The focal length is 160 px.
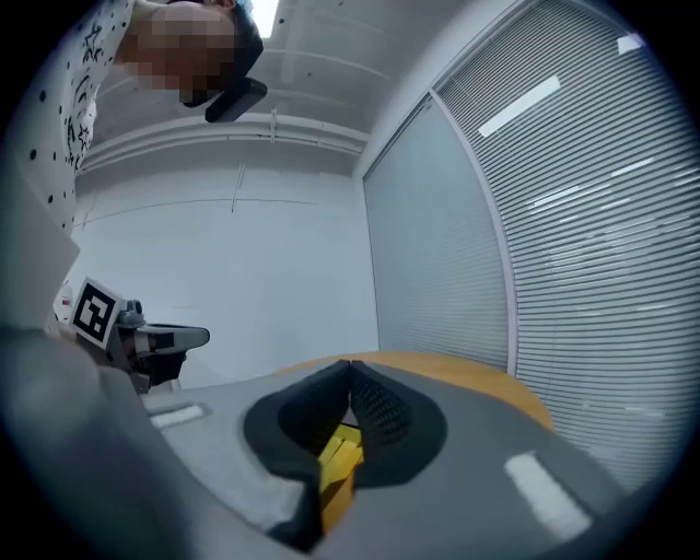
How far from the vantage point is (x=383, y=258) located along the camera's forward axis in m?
1.365

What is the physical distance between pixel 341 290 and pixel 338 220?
0.691 metres

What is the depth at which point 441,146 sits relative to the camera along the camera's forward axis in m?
0.739

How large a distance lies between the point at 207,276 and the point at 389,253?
4.900 feet

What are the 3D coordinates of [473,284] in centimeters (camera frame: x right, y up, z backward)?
(58.3, -3.3, -68.9)

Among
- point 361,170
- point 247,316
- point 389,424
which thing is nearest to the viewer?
point 389,424

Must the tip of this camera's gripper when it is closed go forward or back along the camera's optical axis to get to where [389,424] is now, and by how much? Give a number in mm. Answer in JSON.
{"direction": "back", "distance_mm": 42}

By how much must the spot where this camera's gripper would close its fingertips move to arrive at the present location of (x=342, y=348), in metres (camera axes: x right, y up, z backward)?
(-0.068, -0.567, -1.280)

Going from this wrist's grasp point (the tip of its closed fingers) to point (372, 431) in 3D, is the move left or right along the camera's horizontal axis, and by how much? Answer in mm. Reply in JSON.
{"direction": "right", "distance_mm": 19}

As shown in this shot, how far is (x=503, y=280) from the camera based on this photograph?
1.809ft

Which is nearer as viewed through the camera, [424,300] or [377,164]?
[424,300]

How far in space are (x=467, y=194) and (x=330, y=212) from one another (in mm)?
1208

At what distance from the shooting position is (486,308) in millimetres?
626

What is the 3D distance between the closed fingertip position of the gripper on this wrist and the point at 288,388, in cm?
4.4

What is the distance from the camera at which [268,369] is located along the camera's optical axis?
114.4 cm

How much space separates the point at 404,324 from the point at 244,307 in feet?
4.044

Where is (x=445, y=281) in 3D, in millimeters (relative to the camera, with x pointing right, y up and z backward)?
(516, -20, -834)

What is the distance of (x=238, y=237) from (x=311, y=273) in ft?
2.293

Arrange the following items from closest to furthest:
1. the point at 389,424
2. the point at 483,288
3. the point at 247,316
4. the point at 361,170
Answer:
the point at 389,424, the point at 483,288, the point at 247,316, the point at 361,170

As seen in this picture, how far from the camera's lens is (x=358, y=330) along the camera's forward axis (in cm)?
146.1

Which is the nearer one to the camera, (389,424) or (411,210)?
(389,424)

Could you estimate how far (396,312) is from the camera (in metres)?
1.228

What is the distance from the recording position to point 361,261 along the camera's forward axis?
158.8 cm

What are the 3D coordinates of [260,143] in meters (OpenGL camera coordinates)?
(-1.007, 1.494, -1.402)

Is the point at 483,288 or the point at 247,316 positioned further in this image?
the point at 247,316

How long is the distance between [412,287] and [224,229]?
62.08 inches

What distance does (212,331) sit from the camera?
1039 mm
